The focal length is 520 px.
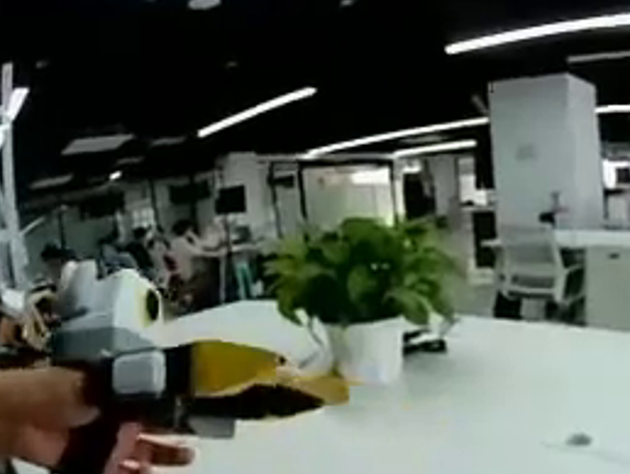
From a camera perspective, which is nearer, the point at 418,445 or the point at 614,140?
the point at 418,445

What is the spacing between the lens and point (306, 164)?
5915 millimetres

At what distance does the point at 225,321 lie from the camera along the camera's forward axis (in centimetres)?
177.2

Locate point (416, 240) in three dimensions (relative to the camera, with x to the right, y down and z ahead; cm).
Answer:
(18.5, 0.5, 94.3)

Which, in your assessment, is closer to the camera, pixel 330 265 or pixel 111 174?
pixel 330 265

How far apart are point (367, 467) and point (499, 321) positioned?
0.78m

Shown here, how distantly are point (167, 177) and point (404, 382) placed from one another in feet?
18.95

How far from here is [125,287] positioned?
1.119 ft

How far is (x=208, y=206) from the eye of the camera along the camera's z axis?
20.229 feet

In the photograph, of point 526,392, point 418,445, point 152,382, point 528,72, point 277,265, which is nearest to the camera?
point 152,382

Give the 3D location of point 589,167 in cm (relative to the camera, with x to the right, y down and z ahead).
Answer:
(301.9, -91.9, 524.5)

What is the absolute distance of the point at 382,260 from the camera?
2.969ft

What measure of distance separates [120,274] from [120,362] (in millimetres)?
74

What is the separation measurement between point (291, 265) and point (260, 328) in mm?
650

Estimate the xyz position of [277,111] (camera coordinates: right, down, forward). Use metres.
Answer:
(-0.480, -1.501, 6.031)

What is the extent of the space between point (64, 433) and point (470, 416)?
0.63 meters

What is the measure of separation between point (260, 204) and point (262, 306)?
4095mm

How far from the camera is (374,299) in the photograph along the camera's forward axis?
90.5cm

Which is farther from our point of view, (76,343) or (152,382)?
(76,343)

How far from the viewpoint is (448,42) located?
4469 millimetres

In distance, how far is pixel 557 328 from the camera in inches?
45.33

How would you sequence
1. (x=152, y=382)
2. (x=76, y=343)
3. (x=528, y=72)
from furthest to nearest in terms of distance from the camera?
1. (x=528, y=72)
2. (x=76, y=343)
3. (x=152, y=382)

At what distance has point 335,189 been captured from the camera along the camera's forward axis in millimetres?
5894
